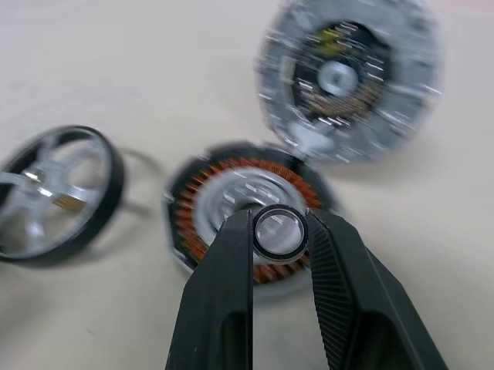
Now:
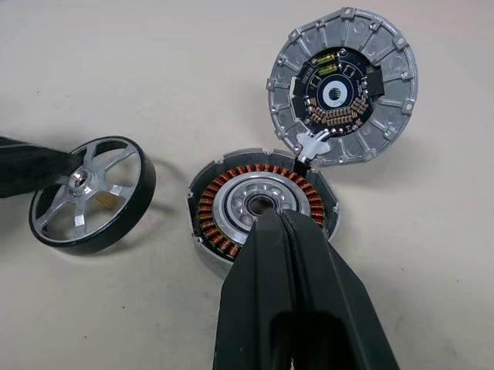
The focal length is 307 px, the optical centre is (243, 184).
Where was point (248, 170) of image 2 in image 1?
[235, 166]
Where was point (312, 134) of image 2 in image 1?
[311, 126]
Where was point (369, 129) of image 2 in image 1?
[378, 122]
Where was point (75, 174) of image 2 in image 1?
[29, 174]
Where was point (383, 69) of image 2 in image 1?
[396, 50]
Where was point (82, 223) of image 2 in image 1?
[40, 232]
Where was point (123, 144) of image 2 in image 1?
[86, 135]
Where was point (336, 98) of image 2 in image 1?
[339, 83]
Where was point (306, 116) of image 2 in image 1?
[302, 103]
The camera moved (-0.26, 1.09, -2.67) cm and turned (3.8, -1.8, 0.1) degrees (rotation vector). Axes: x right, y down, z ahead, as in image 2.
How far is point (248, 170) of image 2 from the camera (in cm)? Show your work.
In image 1: (235, 166)
Lens distortion: small
Corrected for the turn = (235, 166) rotated by (-3.8, 1.8, -0.1) degrees = (245, 186)
Disparity in y = 186 - 170 = 16 px
Pixels from centre = 186 - 184 = 2 px
Depth = (focal length * move down - pixels from centre * move ahead) / disparity = (307 * 1.09 - 2 * (-2.67)) / 16 = (334.63 - (-5.34)) / 16 = 339.97 / 16 = 21.2 cm
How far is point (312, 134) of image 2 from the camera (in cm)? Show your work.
In image 1: (311, 126)
Lens distortion: small
Corrected for the turn = (311, 126) rotated by (-3.8, 1.8, -0.1) degrees = (320, 146)
Disparity in y = 146 - 134 = 12 px
Pixels from centre = 146 - 184 = -38 px
Depth = (focal length * move down - pixels from centre * move ahead) / disparity = (307 * 1.09 - (-38) * (-2.67)) / 12 = (334.63 - 101.46) / 12 = 233.17 / 12 = 19.4 cm
